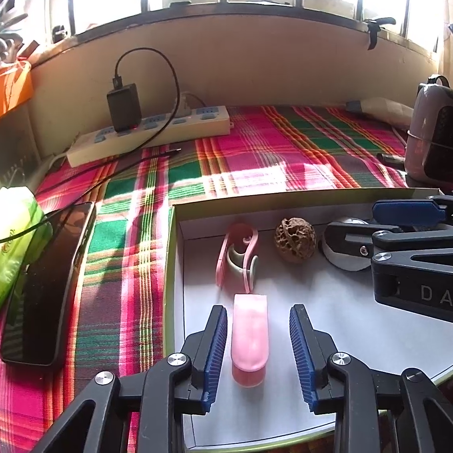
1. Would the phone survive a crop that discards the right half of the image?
yes
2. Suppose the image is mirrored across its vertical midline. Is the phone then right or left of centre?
right
